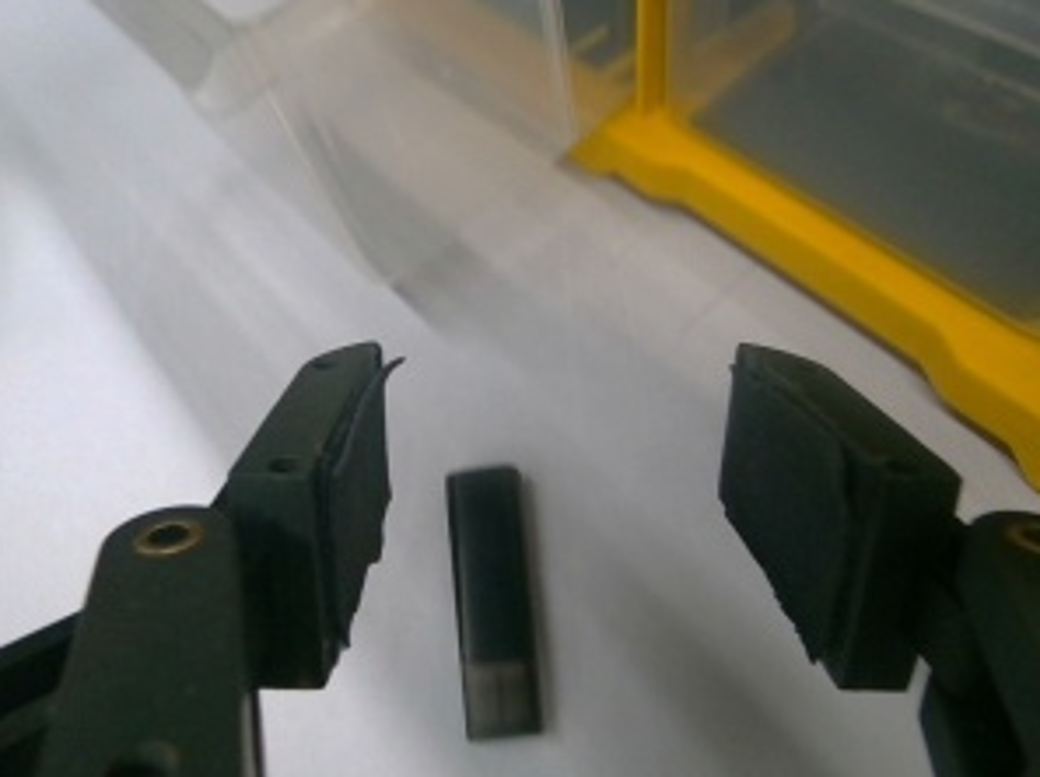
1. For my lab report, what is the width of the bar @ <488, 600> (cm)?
1.8
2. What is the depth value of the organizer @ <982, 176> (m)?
0.148
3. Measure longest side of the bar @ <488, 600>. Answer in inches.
2.3
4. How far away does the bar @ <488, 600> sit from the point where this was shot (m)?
0.169
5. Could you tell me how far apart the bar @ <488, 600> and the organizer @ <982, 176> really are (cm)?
13.3
